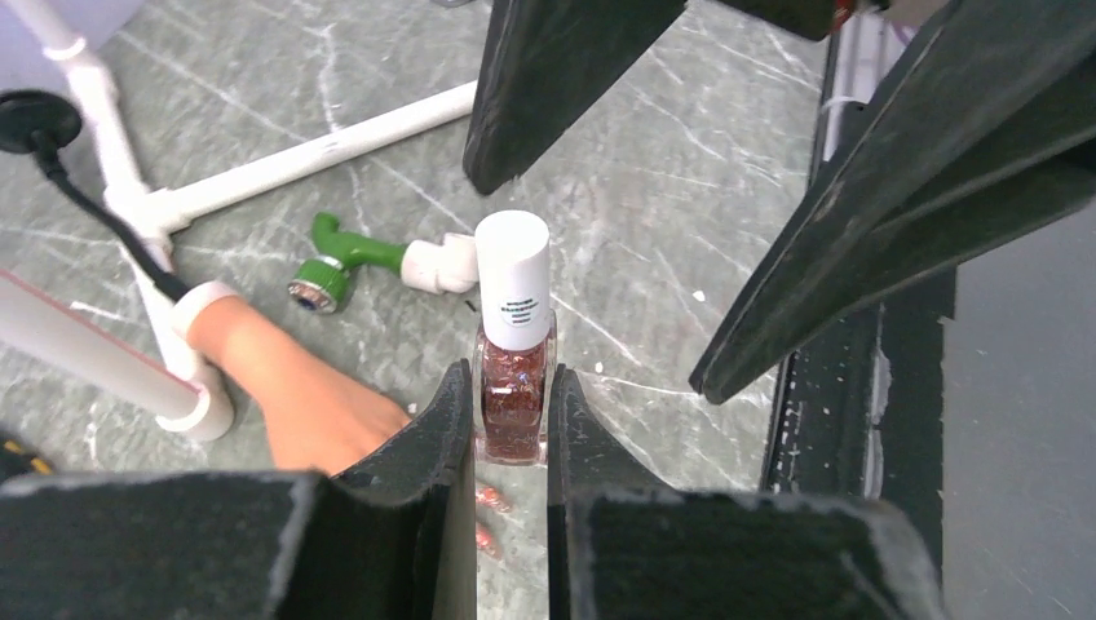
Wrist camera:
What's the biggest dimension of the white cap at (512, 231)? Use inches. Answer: It's about 1.2 inches long.
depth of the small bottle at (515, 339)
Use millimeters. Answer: Approximately 126 millimeters.
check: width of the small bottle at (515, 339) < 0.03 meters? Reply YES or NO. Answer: YES
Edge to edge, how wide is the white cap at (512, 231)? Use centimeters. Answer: About 1.5 centimeters, judging by the image.
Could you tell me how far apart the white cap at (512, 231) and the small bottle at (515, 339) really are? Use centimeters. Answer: It comes to 2.4 centimeters.
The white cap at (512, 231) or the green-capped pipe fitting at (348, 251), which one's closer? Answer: The white cap is in front.
